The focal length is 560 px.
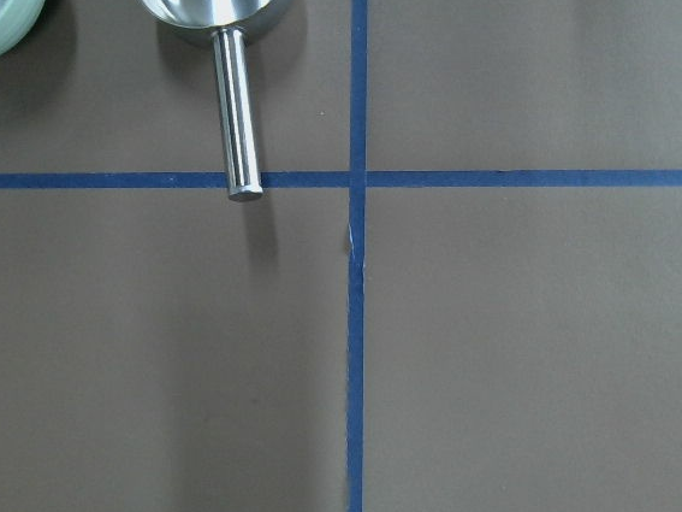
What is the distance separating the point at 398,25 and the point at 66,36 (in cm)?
21.5

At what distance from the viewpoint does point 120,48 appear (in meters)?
0.357

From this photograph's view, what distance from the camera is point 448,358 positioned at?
1.108 ft

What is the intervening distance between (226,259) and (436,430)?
0.543 feet

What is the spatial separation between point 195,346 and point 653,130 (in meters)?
0.309

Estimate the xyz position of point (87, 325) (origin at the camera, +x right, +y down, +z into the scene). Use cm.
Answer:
(-16.1, 4.4, 35.3)

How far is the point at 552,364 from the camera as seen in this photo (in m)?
0.334

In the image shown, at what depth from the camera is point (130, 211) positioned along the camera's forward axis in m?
0.353

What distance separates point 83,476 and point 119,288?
12.0 centimetres

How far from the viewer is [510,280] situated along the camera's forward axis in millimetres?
337

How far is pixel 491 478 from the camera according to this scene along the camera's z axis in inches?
13.14

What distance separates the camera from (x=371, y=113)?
34.5cm

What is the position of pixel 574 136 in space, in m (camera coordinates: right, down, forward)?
(0.141, -0.072, 0.337)

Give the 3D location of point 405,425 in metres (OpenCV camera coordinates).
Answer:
(0.039, 0.103, 0.338)

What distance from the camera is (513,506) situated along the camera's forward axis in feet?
1.091

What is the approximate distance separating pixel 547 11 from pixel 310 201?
0.186m

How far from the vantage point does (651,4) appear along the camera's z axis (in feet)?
1.105

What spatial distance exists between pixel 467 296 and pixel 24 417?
29.0 cm

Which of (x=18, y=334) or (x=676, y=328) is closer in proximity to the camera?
(x=676, y=328)
